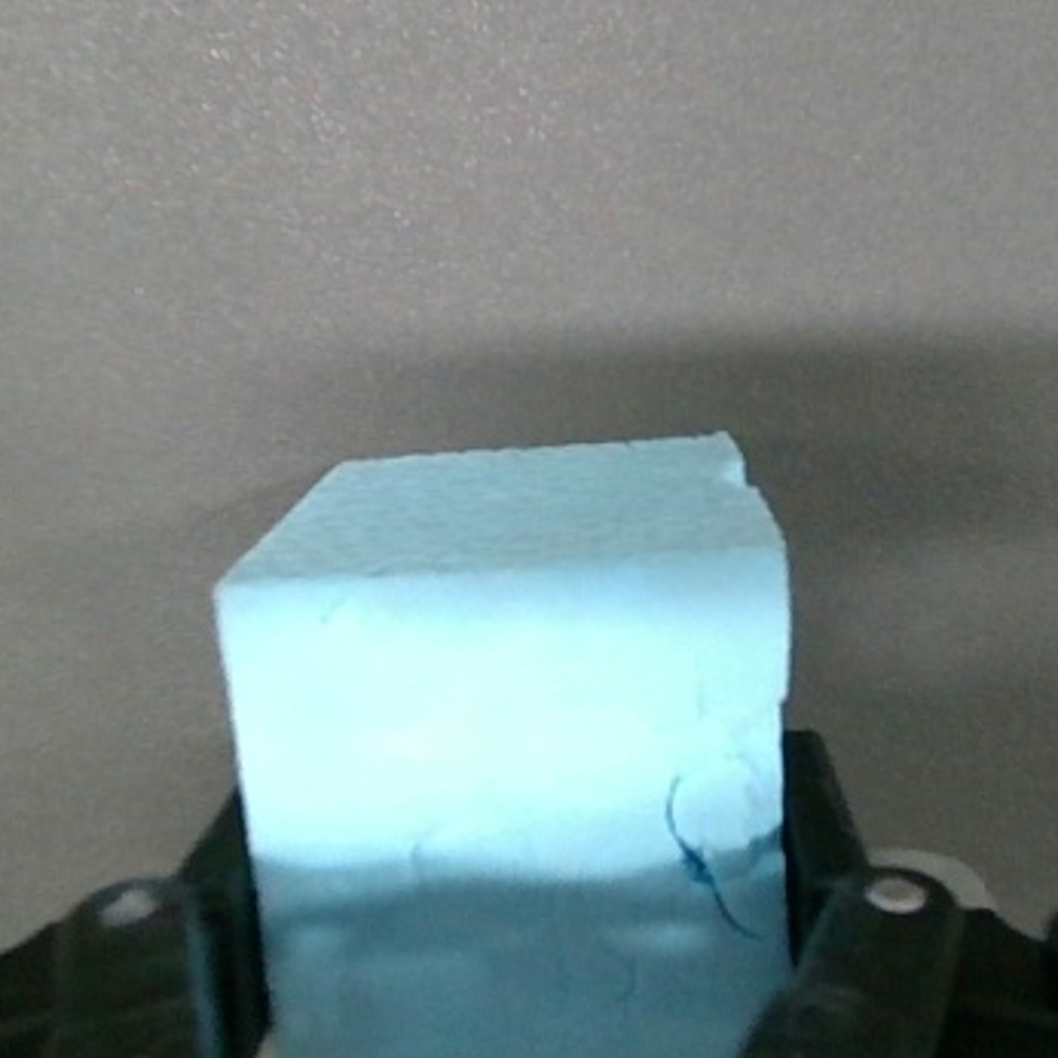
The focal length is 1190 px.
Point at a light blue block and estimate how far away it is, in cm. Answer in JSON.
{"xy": [509, 662], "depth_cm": 11.4}
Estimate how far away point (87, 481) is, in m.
0.173
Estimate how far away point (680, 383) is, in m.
0.171
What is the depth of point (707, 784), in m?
0.117
